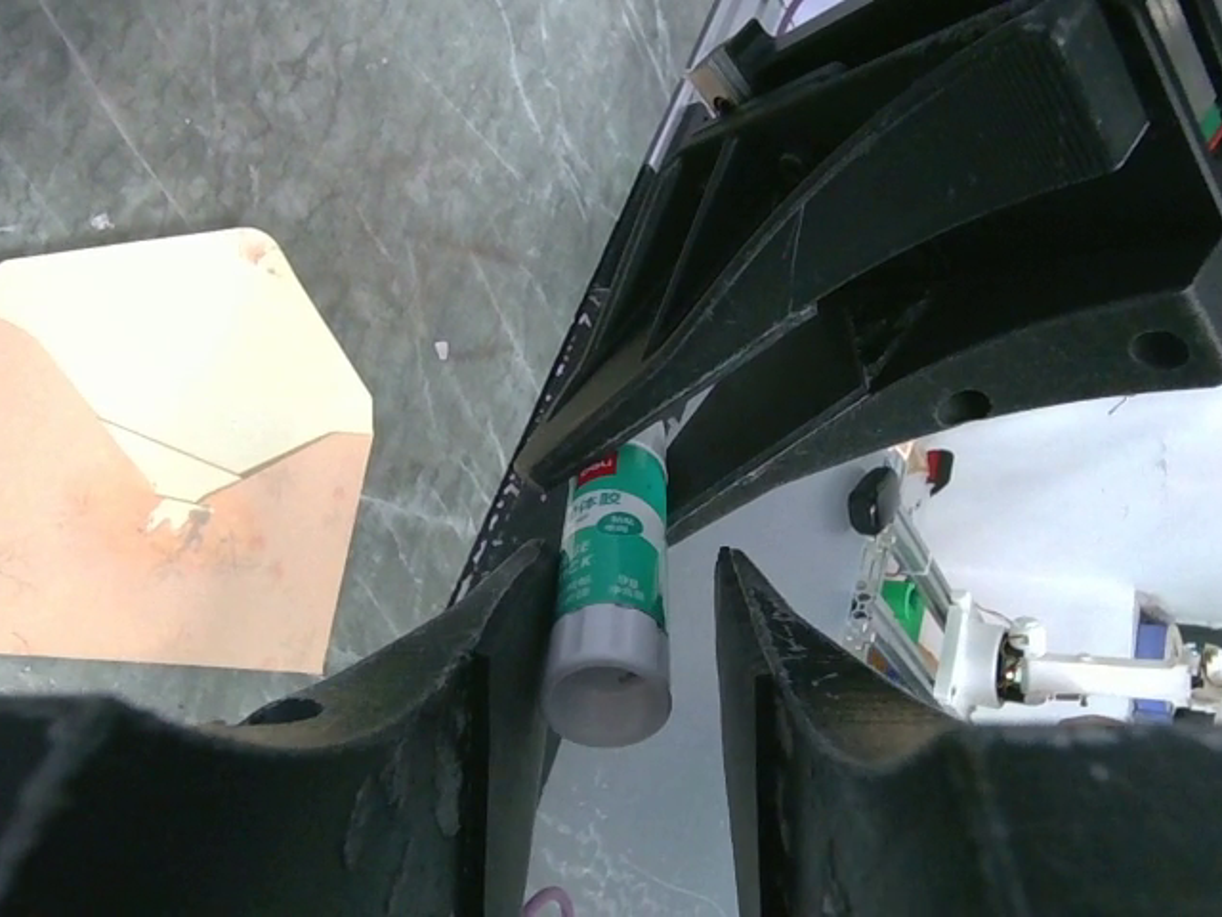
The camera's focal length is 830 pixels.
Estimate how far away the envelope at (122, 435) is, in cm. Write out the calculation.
Physical size ≈ 15.4 cm
Endpoints: (109, 658), (134, 243)
Apparent size = √((134 - 109)² + (658 - 243)²) = 416 px
Depth = focal length · physical size / apparent size = 830 · 15.4 / 416 = 30.7 cm
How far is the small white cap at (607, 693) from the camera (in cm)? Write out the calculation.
Physical size ≈ 2.2 cm
Endpoints: (607, 604), (607, 746)
Apparent size = 746 - 604 = 142 px
Depth = focal length · physical size / apparent size = 830 · 2.2 / 142 = 12.9 cm
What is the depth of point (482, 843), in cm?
8.1
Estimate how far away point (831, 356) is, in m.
0.161
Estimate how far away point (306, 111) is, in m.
0.366
